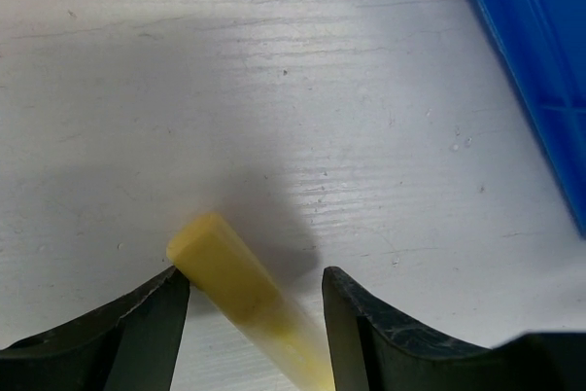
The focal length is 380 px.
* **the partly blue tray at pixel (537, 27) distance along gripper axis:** 4.3 centimetres
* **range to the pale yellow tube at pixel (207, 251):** 13.5 centimetres
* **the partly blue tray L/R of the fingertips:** Right
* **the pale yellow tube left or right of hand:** Left
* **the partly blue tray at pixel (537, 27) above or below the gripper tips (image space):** Above
